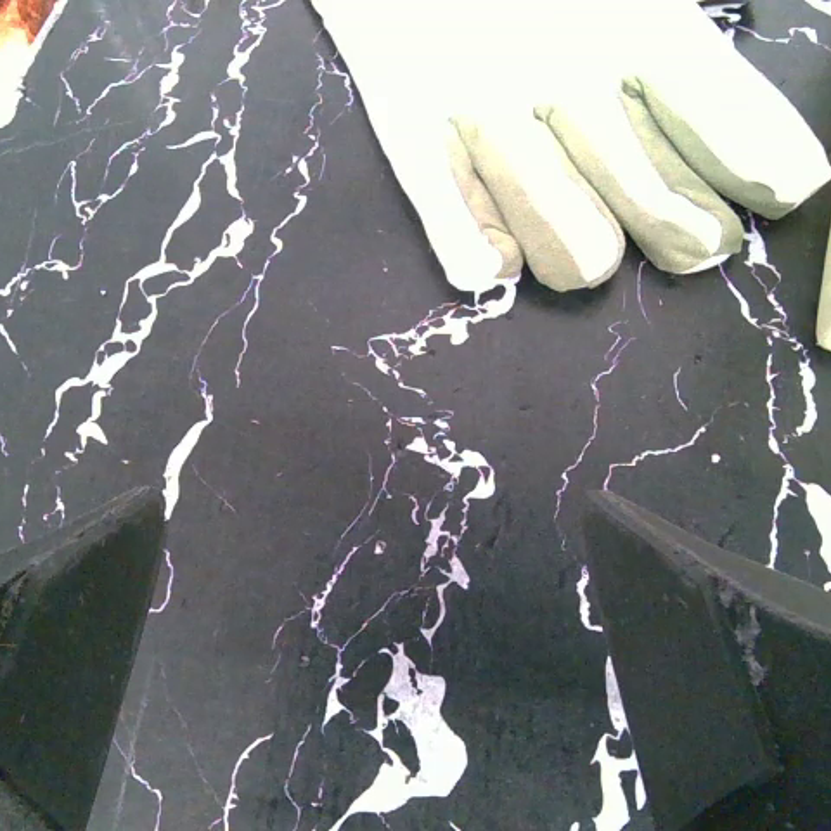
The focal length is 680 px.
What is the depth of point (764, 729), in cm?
8.0
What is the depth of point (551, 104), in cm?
26.8
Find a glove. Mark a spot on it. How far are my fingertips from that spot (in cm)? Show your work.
Where the fingertips would meet: at (371, 506), depth: about 14.9 cm
Glove: at (544, 128), depth: about 26.3 cm
Ahead = object depth - fingertip depth = 26.3 - 14.9 = 11.4 cm
Right of the fingertips: about 6.7 cm
Down from the fingertips: about -13.3 cm
Straight-line distance = sqrt(ahead^2 + right^2 + down^2) = sqrt(11.4^2 + 6.7^2 + (-13.3)^2) = 18.8 cm
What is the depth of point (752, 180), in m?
0.24
